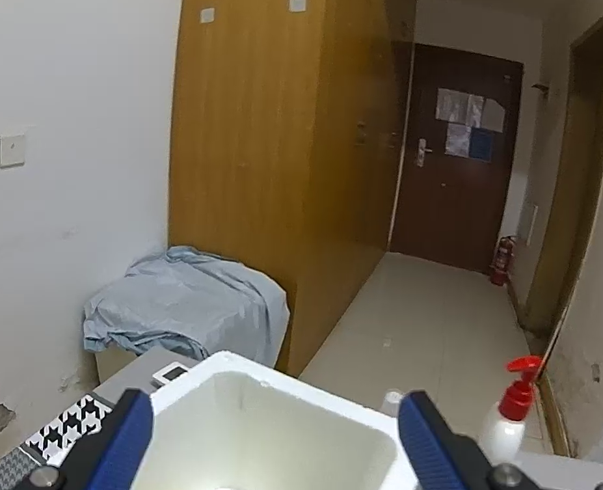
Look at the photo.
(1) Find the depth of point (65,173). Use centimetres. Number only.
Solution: 105.7
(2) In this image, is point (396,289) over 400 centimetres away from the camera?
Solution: No
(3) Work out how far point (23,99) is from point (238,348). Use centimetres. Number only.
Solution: 101.0
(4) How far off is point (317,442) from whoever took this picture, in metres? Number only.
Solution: 0.265
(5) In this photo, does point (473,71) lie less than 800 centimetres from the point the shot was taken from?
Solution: Yes
